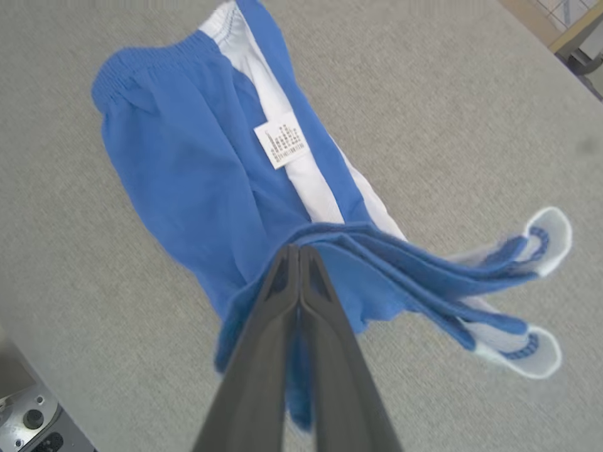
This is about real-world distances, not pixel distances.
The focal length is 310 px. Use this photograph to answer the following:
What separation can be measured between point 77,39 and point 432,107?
0.28 meters

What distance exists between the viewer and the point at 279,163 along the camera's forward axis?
185 mm

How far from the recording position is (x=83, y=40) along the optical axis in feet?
0.73

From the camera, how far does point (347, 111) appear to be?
0.755ft

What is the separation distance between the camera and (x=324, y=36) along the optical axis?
0.24m

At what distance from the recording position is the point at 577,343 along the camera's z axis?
0.731 feet

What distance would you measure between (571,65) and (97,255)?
3.170 feet

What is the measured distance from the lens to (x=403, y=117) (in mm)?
235

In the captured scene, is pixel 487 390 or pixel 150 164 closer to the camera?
pixel 150 164

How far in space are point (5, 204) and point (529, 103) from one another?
41.5 centimetres

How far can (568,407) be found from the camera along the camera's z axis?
215 mm

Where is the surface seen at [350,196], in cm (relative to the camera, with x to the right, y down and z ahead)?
(3.0, -1.8, 19.3)

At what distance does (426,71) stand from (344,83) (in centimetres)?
6.8

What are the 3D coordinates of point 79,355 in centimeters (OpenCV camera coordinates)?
(-15.4, 9.0, 20.4)

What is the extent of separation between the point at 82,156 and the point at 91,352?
0.456 feet

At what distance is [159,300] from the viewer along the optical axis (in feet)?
0.67

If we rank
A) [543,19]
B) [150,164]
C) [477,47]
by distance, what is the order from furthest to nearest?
1. [543,19]
2. [477,47]
3. [150,164]

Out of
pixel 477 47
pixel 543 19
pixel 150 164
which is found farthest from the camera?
pixel 543 19

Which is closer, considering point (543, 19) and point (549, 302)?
point (549, 302)

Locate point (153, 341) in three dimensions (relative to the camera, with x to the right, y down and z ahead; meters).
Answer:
(-0.100, 0.078, 0.203)

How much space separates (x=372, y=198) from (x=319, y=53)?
12.3 centimetres

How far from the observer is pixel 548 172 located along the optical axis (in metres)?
0.24

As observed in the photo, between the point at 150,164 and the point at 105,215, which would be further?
the point at 105,215
